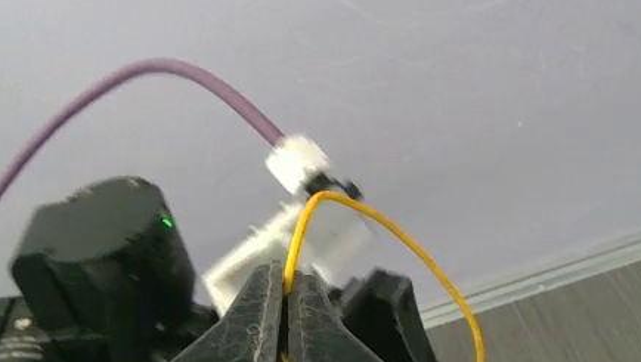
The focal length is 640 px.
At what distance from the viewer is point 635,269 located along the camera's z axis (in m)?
0.670

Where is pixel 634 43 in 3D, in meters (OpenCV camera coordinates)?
(0.295, -0.128, 0.616)

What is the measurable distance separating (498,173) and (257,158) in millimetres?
255

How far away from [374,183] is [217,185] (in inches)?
6.42

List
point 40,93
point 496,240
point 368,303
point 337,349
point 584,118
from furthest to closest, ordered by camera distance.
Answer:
1. point 496,240
2. point 584,118
3. point 40,93
4. point 368,303
5. point 337,349

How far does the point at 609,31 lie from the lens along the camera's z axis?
605 millimetres

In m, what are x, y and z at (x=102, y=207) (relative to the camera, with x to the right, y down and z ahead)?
(-0.095, 0.012, 0.274)

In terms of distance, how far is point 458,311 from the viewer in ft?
2.319

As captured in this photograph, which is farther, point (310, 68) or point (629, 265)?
point (629, 265)

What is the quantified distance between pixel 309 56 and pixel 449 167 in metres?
0.195

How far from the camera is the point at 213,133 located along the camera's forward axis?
623mm

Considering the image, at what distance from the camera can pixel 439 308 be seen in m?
0.728

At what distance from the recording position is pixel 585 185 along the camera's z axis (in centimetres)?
70.6

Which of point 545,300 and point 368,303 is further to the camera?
point 545,300

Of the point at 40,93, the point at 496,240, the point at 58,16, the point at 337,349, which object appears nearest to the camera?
the point at 337,349

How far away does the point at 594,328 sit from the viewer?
2.070ft

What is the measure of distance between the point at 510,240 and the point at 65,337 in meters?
0.571

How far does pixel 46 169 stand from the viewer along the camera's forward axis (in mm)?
625

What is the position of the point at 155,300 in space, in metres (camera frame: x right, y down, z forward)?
(-0.070, 0.051, 0.266)

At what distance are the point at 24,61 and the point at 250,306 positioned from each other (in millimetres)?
529

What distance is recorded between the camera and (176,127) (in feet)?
2.016

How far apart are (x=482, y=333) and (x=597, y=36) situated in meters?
0.313
